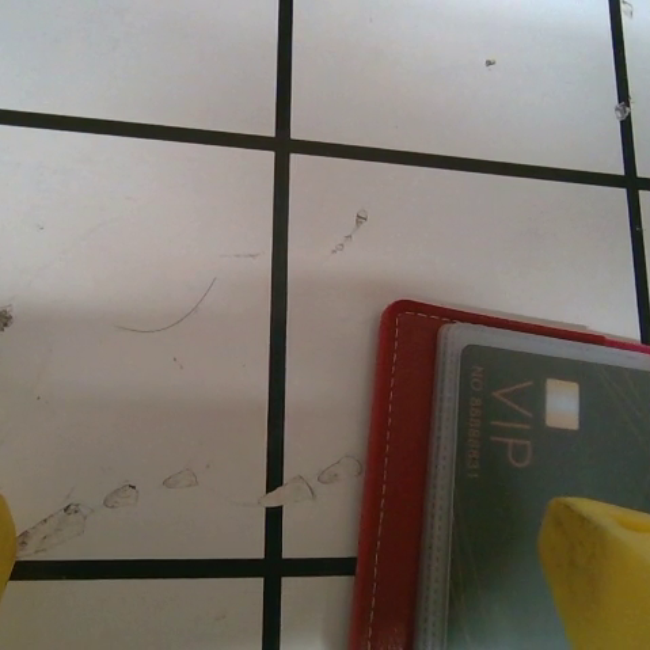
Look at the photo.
Q1. which way to nudge the arm for the pocketed credit card @ <557, 448>, left or right
A. left B. right
A1. B

Q2. After a 2 inches push forward along its pointing axis, is the end effector still shy of the card holder @ <400, 462>?
A. Yes B. No
A2. B

Q3. Would the hand remain short of the pocketed credit card @ <557, 448> following a 0.6 inches forward move along its axis?
A. No B. Yes
A3. B

Q4. Give me the side offset to the card holder @ <400, 462>, measured from the fingertips.
A. left 1.1 inches B. right 1.1 inches
A4. B

